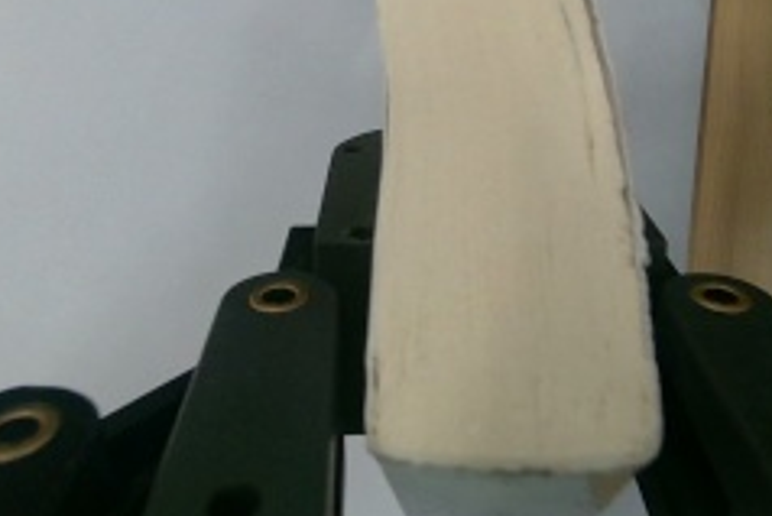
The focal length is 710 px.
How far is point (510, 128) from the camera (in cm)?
7.4
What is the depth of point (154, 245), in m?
0.360
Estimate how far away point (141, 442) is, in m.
0.069
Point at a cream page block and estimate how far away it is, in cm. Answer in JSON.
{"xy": [507, 137], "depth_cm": 7.4}
